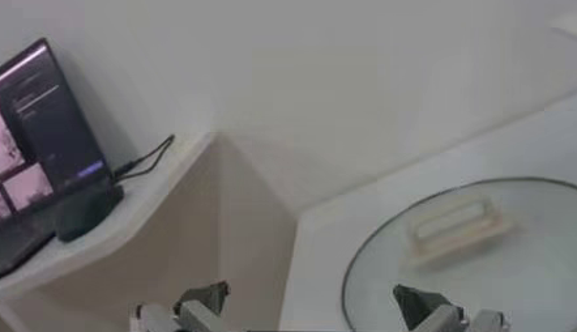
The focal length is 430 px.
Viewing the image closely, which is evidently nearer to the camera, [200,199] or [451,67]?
[451,67]

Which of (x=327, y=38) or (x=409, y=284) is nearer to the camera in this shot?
(x=409, y=284)

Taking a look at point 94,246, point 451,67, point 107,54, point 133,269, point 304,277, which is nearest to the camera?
point 94,246

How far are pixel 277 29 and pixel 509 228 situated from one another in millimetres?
423

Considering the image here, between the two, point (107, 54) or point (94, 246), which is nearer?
point (94, 246)

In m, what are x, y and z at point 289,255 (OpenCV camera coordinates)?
(0.001, 0.168, 0.798)

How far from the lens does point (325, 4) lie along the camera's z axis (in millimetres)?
631

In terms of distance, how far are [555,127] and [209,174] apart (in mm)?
538

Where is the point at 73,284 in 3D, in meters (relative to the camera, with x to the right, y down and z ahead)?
(-0.449, 0.247, 0.889)

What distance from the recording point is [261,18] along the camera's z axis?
65.2 cm

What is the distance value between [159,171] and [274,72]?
234 millimetres

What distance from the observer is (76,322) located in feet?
3.049

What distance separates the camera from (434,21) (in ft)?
2.027

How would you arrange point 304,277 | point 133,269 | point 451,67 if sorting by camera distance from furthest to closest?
point 133,269, point 451,67, point 304,277

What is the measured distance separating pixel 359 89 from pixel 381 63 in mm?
51

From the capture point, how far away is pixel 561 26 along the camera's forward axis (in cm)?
33.3

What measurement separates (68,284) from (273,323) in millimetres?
438

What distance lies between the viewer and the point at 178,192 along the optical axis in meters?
0.779

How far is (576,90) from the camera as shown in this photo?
62.2 cm

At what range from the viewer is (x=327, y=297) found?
1.644ft

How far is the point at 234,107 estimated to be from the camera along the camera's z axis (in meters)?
0.710

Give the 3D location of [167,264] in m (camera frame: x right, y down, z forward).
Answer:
(-0.238, 0.195, 0.842)

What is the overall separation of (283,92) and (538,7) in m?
0.378
